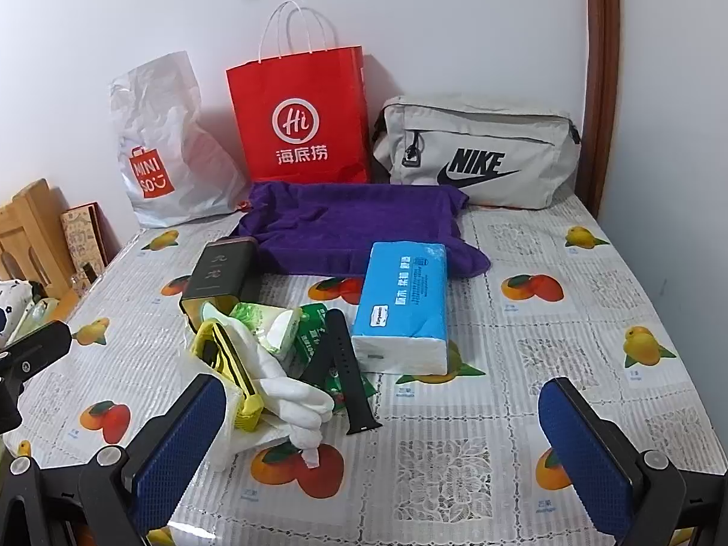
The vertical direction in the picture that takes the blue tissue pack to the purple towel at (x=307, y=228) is up.
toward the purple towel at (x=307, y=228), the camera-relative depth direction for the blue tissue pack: farther
